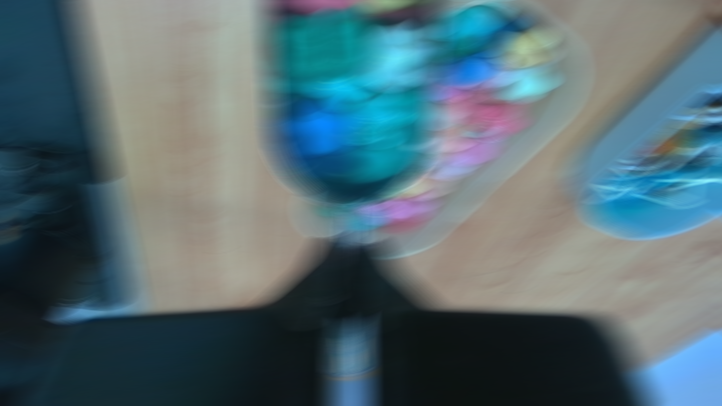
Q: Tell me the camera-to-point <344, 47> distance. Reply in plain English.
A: Its depth is about 11.3 cm.
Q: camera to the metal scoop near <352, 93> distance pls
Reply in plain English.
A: The metal scoop near <352, 93> sits about 11.9 cm away.
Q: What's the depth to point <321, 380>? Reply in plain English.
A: Somewhere near 6.1 cm.
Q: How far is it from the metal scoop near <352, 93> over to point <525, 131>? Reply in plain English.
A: Just about 15.7 cm.
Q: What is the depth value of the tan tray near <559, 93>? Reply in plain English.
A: Estimated at 21.1 cm.
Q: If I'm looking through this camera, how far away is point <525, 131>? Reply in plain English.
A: About 23.3 cm from the camera.
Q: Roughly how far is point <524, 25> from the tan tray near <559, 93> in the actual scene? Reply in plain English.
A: That's roughly 4.5 cm.
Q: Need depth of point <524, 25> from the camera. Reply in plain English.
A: Somewhere near 19.6 cm.
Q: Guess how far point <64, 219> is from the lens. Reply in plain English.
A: Looks like 29.6 cm.
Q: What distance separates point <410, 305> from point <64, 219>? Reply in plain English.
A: roughly 33.5 cm
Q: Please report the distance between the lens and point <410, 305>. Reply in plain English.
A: 8.1 cm from the camera.
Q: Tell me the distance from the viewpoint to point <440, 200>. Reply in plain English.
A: Roughly 28.5 cm from the viewpoint.
